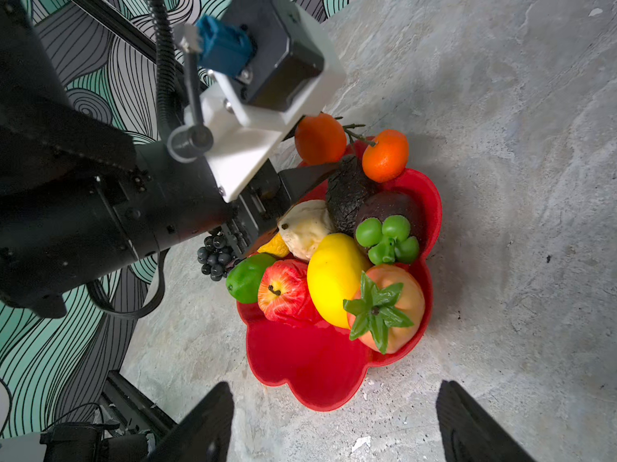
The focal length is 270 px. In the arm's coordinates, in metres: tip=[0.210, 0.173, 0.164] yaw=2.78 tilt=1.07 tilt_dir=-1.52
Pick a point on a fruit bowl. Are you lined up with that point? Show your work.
Fruit bowl: pixel (304, 362)
Going straight down, the gripper lands at: (455, 394)
Error right in the image: about -0.133 m
Error up in the image: about 0.024 m
Image right, in the arm's axes = (cos(yaw), sin(yaw)) = (cos(2.78), sin(2.78)) = (-0.935, 0.354)
Image up, in the arm's axes = (-sin(yaw), cos(yaw)) = (-0.354, -0.935)
Move = error right * image right + error up * image up = -0.133 * (-0.935, 0.354) + 0.024 * (-0.354, -0.935) = (0.116, -0.070) m
Target = tip + move = (0.210, 0.173) + (0.116, -0.070) = (0.326, 0.103) m
Length of the move = sqrt(0.116^2 + (-0.070)^2) = 0.135 m
Lined up (within 0.02 m)? 0.135 >= 0.02, so no
